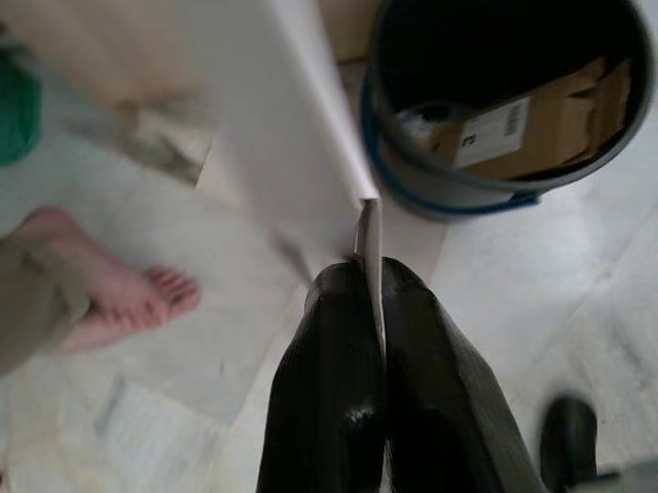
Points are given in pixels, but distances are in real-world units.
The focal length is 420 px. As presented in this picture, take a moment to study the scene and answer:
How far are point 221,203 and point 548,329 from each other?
558mm

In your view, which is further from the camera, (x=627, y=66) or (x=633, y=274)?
(x=633, y=274)

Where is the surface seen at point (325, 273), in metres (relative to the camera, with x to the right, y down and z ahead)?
(-0.001, 0.005, 0.078)

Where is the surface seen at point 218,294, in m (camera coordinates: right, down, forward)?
(-0.181, 0.077, 0.663)

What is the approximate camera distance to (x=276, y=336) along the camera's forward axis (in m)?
0.652

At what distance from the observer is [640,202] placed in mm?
690

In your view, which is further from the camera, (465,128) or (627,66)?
(465,128)

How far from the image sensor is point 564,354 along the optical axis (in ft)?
2.120

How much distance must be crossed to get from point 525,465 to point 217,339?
64.0 cm

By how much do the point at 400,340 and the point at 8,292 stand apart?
480 millimetres

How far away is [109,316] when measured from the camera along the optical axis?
0.619m

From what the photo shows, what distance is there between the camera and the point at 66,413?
649 millimetres

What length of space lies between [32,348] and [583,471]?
2.324 feet

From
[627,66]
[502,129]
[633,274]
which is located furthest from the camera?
[633,274]

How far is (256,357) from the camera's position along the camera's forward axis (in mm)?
646

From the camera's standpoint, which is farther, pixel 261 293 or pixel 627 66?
pixel 261 293

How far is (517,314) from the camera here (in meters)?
0.656

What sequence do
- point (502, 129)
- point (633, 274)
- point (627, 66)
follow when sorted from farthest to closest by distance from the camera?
point (633, 274)
point (502, 129)
point (627, 66)

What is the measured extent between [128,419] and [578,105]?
0.760m

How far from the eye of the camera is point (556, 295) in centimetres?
66.3

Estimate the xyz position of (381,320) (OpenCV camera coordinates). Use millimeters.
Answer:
(8, 12, 67)

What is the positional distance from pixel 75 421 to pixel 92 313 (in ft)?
0.593

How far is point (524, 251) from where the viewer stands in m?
0.674
